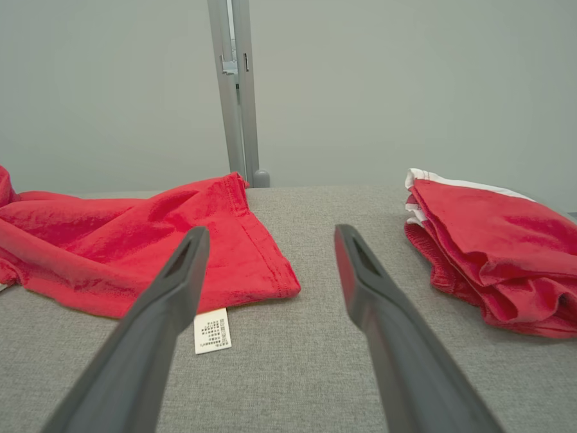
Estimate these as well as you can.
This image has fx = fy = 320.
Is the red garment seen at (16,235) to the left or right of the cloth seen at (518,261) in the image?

left

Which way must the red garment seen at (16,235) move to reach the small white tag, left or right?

right

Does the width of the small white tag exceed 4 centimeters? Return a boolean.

false

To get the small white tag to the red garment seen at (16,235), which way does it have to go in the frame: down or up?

up

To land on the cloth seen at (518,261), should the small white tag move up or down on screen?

up

